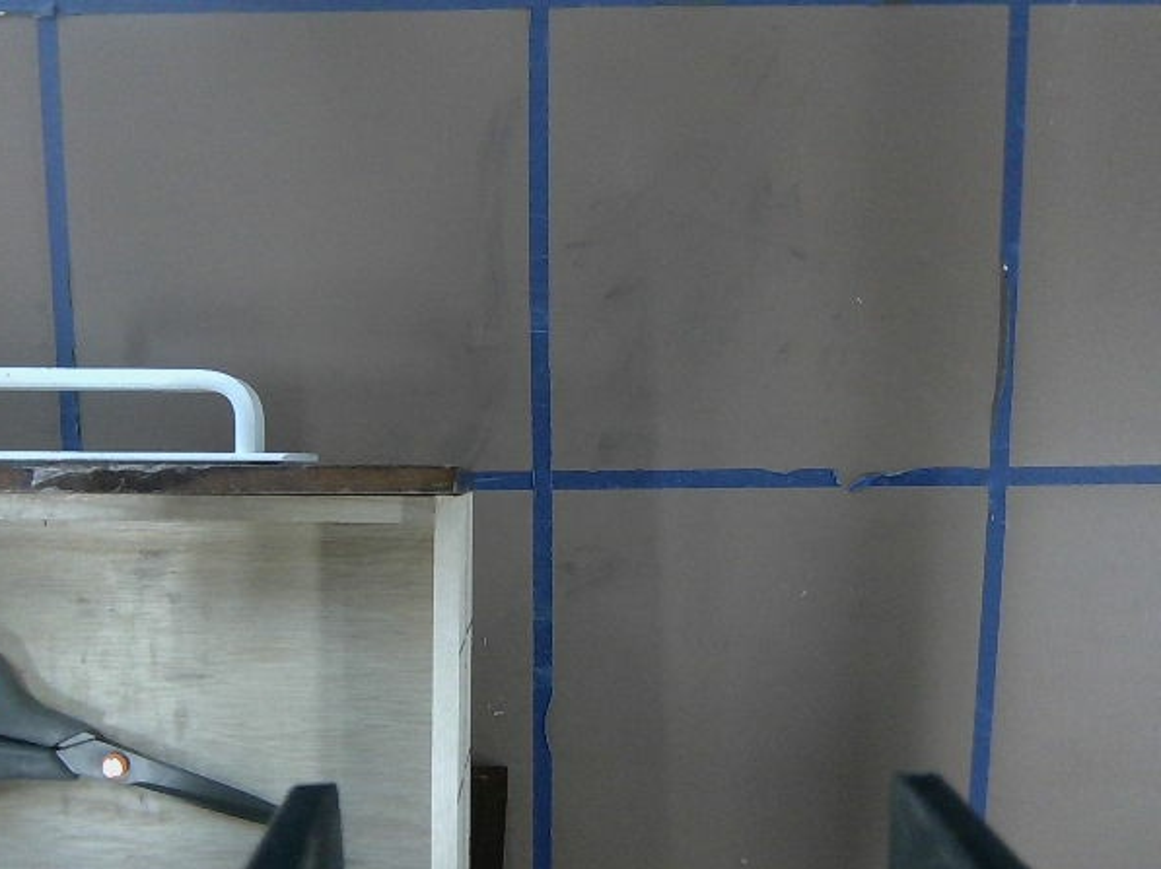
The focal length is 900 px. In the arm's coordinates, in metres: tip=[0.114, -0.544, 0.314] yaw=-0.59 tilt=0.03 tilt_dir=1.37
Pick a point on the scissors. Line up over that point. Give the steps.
Scissors: at (53, 749)
Where the gripper would land: (573, 535)
Error right in the image: about -0.210 m
Error up in the image: about -0.065 m
Image right, in the arm's axes = (cos(yaw), sin(yaw)) = (cos(-0.59), sin(-0.59)) = (0.831, -0.556)
Image up, in the arm's axes = (-sin(yaw), cos(yaw)) = (0.556, 0.831)
Move = error right * image right + error up * image up = -0.210 * (0.831, -0.556) + (-0.065) * (0.556, 0.831) = (-0.211, 0.063) m
Target = tip + move = (0.114, -0.544) + (-0.211, 0.063) = (-0.097, -0.481) m
Length of the move = sqrt((-0.211)^2 + 0.063^2) = 0.220 m
Lined up before moving (within 0.02 m)? 0.220 >= 0.02, so no
